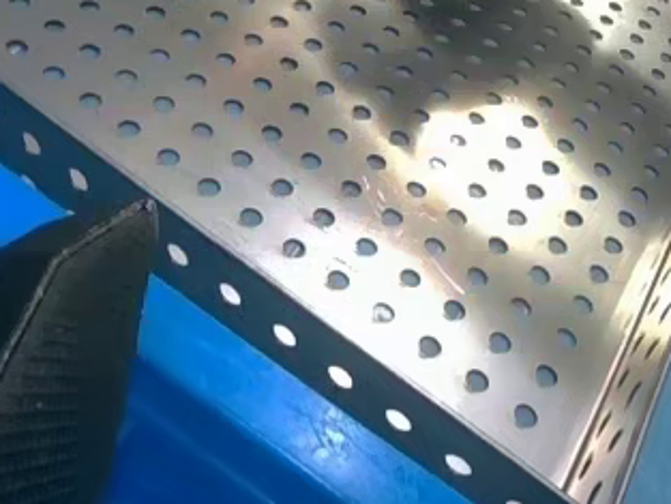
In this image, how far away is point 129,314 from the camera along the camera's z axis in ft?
0.318

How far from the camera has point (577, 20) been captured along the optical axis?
0.345 meters

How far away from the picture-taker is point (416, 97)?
0.940 ft

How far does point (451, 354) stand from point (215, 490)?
8.8 cm

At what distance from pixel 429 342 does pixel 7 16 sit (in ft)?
0.536

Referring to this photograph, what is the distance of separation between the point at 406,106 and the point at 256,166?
63 millimetres

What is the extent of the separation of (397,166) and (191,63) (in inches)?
2.91

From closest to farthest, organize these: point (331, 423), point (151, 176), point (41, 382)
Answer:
1. point (41, 382)
2. point (331, 423)
3. point (151, 176)

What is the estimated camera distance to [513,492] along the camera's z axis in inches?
7.02

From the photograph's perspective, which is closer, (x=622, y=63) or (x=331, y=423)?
(x=331, y=423)

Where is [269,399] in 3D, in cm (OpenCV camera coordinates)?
(-1.1, 2.4, 14.3)

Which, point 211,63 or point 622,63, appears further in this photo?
point 622,63

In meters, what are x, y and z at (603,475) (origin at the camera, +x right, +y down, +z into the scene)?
(0.059, 0.048, 0.189)

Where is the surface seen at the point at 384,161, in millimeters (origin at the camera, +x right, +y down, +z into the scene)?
(15, -29, 263)

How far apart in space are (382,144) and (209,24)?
7.3 centimetres

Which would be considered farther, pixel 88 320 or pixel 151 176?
pixel 151 176

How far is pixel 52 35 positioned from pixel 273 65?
2.77 inches

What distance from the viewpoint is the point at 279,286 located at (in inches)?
7.09

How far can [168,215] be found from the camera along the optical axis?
0.620 feet

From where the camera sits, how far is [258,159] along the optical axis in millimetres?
250

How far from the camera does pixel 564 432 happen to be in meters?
0.219

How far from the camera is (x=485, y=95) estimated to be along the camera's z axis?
0.976 feet

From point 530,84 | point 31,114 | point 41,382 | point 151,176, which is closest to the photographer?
point 41,382
